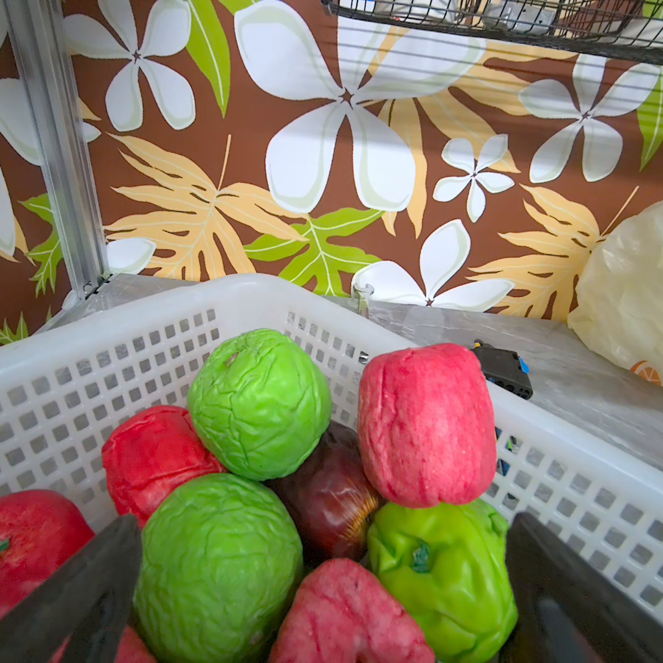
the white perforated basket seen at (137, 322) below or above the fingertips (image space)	above
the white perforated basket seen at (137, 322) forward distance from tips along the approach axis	13.3 centimetres
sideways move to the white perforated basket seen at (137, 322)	left 10.7 centimetres
